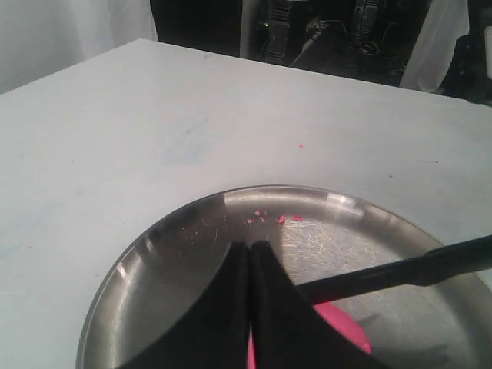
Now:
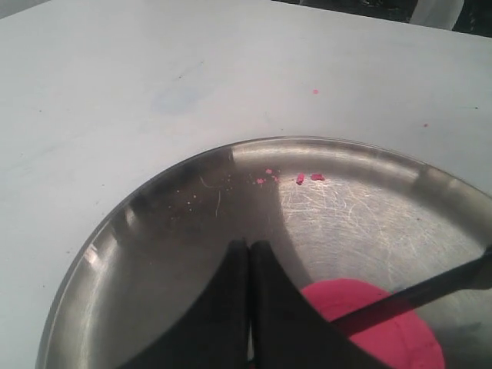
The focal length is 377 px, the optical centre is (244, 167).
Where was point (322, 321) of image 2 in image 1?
on the gripper
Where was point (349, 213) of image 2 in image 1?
[320, 248]
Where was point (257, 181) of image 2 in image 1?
[247, 221]
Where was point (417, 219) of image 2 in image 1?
[374, 254]
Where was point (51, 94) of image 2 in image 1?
[81, 146]
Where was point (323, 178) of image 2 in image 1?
[301, 220]
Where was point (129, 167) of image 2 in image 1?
[145, 208]
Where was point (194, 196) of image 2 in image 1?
[196, 233]
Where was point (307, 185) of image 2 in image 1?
[288, 225]
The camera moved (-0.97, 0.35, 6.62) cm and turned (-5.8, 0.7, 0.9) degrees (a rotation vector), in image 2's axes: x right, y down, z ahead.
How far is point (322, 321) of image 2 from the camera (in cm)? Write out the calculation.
Same point in image 1: it moves with the camera, so can't triangulate
Depth by eye: about 7.4 cm
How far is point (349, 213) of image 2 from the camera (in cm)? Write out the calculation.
Same point in image 1: (320, 248)
Lens distortion: small
With the camera's turn undone = (320, 248) rotated by (5.8, -0.7, -0.9) degrees = (315, 208)
Shift in x = 315 - 349 = -34 px
Pixels from centre = 315 - 244 = 71 px
Depth = (focal length * move right - pixels from centre * move ahead) / shift = (377 * (-0.97) - 71 * 6.62) / (-34) = (-365.69 - 470.02) / (-34) = -835.71 / (-34) = 24.6 cm
